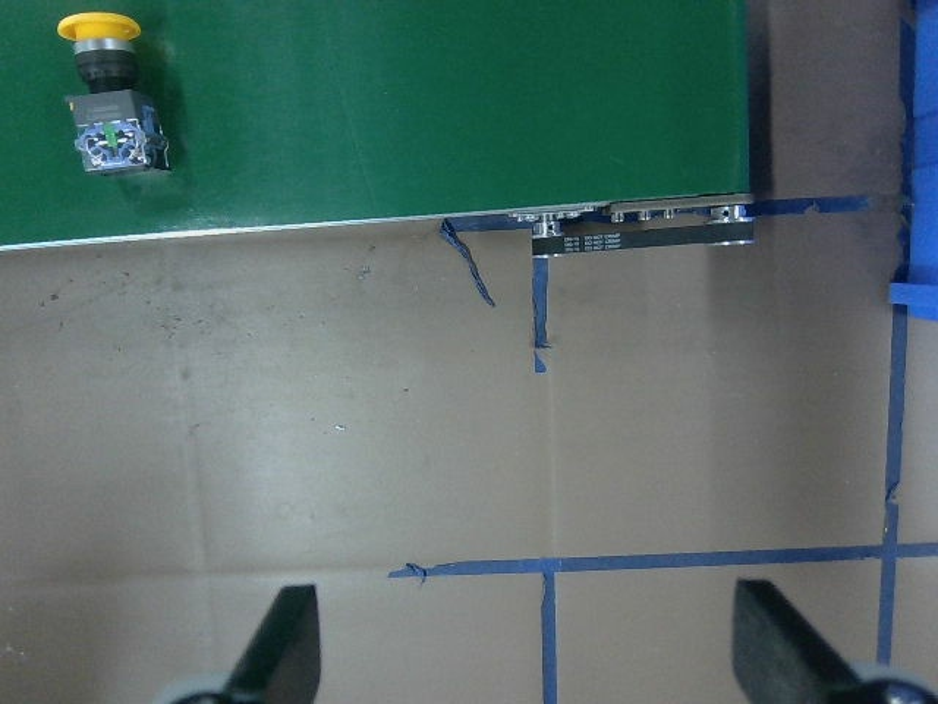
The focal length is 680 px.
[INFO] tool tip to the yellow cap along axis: 21.9 cm
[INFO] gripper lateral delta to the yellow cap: left by 21.3 cm
